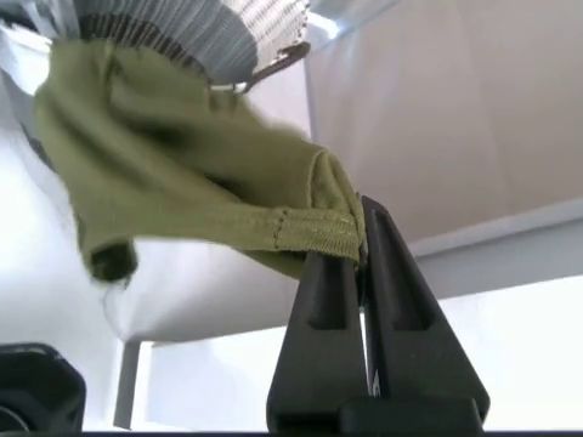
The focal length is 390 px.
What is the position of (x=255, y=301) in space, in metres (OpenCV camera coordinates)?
(-0.090, 0.213, 1.023)

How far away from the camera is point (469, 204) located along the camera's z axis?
3.051 feet

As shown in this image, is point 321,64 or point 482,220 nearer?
point 482,220

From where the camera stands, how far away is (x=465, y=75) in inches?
39.09

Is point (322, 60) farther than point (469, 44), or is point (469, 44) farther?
point (322, 60)

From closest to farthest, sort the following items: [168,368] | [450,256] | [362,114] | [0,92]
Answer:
[168,368], [0,92], [450,256], [362,114]

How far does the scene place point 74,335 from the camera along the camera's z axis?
2.481ft

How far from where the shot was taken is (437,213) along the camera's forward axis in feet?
3.235

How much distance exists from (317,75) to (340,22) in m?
0.339

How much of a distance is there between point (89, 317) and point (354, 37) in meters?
1.138

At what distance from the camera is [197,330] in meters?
0.906

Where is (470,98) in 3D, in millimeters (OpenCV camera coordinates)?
(455, -304, 971)

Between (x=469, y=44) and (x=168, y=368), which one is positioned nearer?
(x=168, y=368)

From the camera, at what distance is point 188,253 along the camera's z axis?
0.948 metres

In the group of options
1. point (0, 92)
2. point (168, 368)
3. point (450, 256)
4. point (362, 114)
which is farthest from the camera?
point (362, 114)

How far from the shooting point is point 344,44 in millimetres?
1343

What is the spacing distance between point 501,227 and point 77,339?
0.909m

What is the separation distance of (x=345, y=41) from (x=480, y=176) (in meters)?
0.709

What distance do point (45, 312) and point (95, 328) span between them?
9.0 cm

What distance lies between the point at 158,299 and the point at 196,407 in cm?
34.2

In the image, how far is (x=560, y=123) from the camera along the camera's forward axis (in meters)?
0.816

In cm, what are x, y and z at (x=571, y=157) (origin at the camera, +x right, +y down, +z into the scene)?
(59.1, -13.0, 79.0)

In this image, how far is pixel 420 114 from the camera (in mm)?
1069
